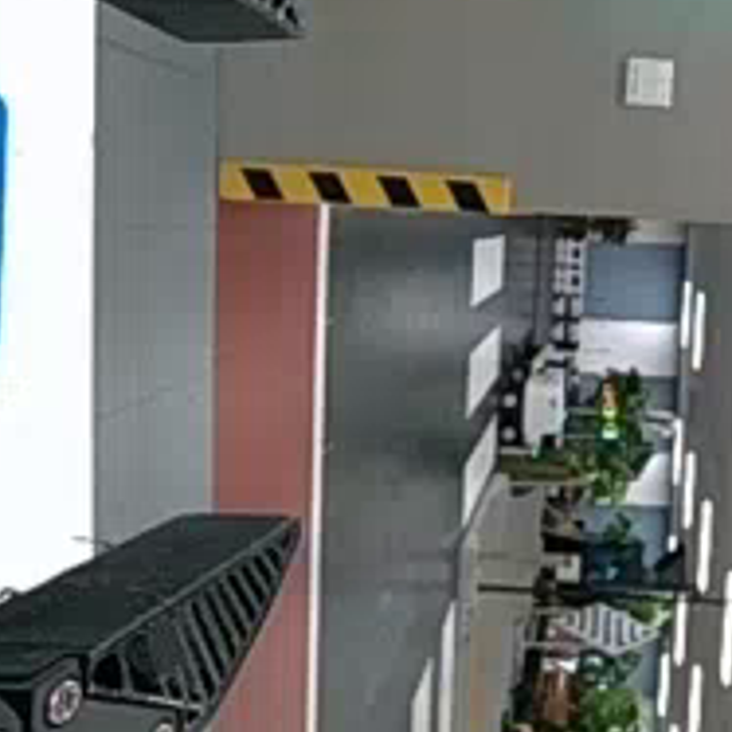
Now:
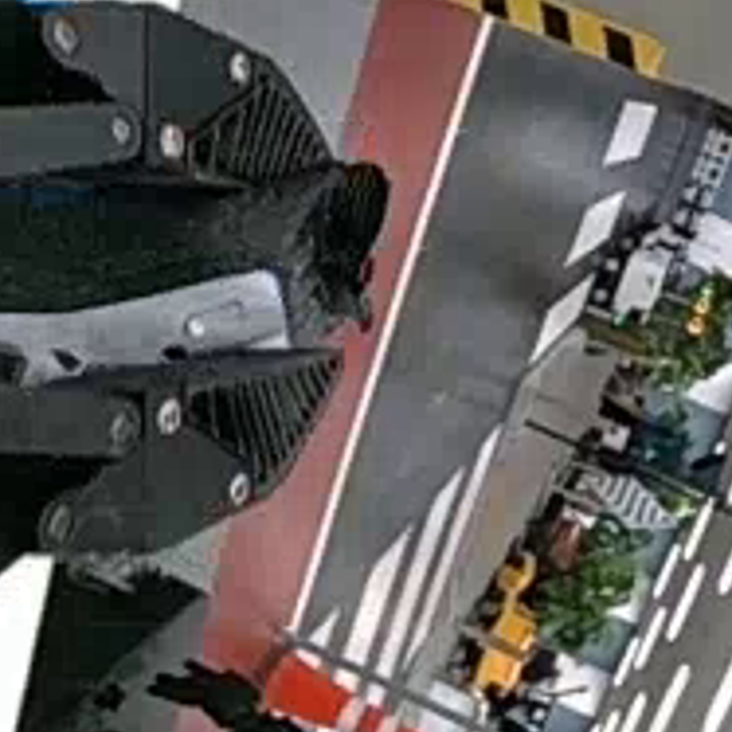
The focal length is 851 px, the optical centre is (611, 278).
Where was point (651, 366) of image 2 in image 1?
[581, 485]
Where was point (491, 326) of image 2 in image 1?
[414, 504]
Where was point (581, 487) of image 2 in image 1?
[552, 633]
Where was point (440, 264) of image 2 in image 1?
[346, 460]
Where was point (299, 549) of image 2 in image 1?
out of view
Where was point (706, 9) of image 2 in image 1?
[536, 137]
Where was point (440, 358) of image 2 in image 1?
[374, 554]
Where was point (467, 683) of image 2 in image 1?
out of view
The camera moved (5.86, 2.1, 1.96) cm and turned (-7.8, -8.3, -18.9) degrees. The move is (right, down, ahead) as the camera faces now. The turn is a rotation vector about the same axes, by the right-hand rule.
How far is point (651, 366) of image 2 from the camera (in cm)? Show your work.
Match in image 1: (581, 485)
Lens distortion: small
Without the rotation = (581, 485) rotated by (7.8, 8.3, 18.9) degrees = (656, 367)
Shift in x = 656 - 651 = 5 px, too small to triangulate
Depth: about 939.0 cm
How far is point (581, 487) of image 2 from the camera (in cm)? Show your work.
Match in image 1: (552, 633)
Lens distortion: small
Without the rotation = (552, 633) rotated by (7.8, 8.3, 18.9) degrees = (586, 487)
Shift in x = 586 - 581 = 5 px, too small to triangulate
Depth: about 1181.5 cm
